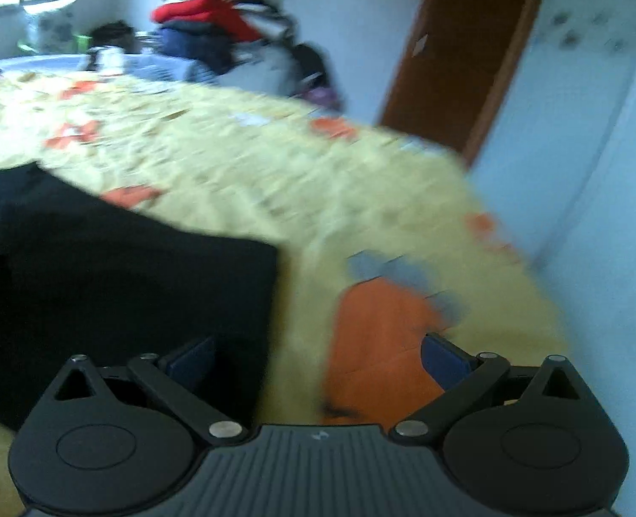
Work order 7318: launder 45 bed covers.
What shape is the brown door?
A tall rectangle
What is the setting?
It looks like a bedroom, with a patterned yellow cover spread over a bed.
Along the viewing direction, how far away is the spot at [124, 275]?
16.7 centimeters
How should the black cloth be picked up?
Pinch it gently by an edge and lift slowly so it doesn't drag the fabric under it.
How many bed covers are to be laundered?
45 bed covers
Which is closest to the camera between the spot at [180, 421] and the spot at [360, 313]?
The spot at [180, 421]
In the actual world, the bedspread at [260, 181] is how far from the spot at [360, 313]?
17.8 centimeters
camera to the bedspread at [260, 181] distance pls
31.4 centimeters
